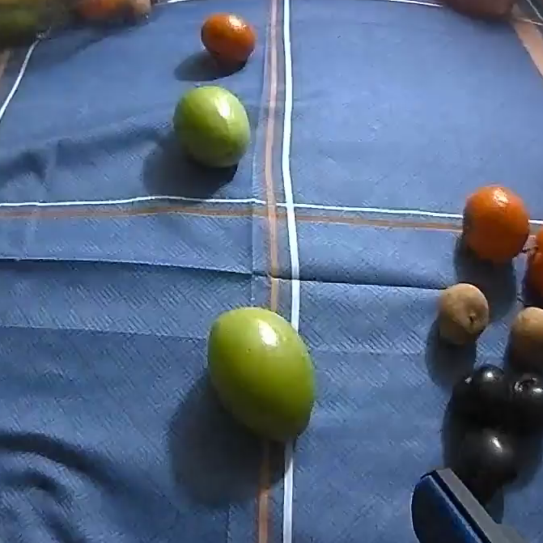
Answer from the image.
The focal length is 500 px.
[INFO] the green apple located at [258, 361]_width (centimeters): 3.9
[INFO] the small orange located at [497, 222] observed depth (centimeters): 19.6
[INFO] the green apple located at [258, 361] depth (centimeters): 18.0
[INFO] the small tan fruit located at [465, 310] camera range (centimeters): 18.9
